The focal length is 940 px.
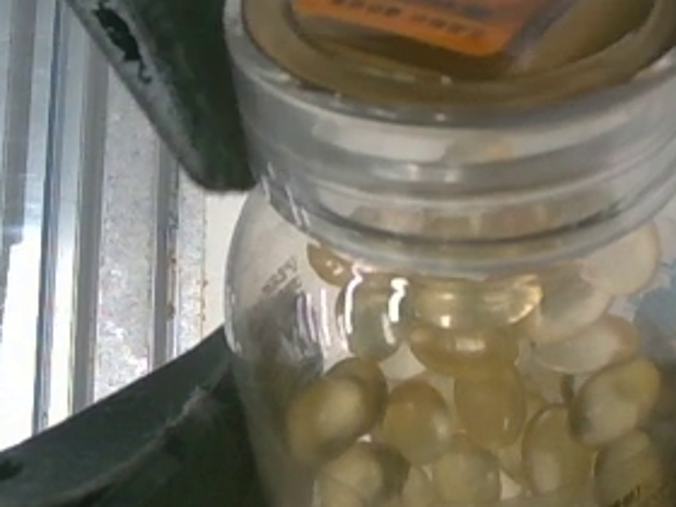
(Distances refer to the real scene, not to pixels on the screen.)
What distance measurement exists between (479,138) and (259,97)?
0.70 inches

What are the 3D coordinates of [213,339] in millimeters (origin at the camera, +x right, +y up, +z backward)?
(-15, -10, -119)

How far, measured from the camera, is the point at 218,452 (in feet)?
0.323

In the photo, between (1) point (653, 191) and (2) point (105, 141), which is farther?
(2) point (105, 141)

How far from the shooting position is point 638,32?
69 mm

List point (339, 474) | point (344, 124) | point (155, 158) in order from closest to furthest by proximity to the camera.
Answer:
point (344, 124), point (339, 474), point (155, 158)

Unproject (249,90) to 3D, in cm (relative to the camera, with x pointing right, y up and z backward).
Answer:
(-0.7, 1.3, -7.5)

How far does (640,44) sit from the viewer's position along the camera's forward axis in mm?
68

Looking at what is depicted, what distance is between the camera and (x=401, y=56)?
69 mm

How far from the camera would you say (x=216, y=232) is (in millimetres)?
335

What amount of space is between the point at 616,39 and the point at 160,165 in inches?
11.42

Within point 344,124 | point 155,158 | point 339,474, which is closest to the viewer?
point 344,124

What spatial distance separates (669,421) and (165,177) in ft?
0.900

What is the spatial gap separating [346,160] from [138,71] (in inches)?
0.84

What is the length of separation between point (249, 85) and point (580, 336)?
0.035 metres

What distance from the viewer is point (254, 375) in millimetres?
95

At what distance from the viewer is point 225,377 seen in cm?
10.6

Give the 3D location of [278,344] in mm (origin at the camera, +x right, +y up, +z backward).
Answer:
(-5, -8, -90)

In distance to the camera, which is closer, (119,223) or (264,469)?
(264,469)

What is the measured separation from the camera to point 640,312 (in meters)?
0.081

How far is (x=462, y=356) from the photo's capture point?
0.081m

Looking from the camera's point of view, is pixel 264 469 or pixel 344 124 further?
pixel 264 469
